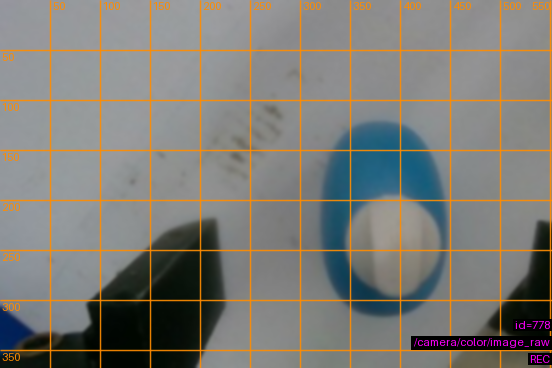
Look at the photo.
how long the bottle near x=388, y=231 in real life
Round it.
0.08 m
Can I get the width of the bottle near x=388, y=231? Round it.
0.05 m
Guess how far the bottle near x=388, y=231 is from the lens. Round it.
0.14 m
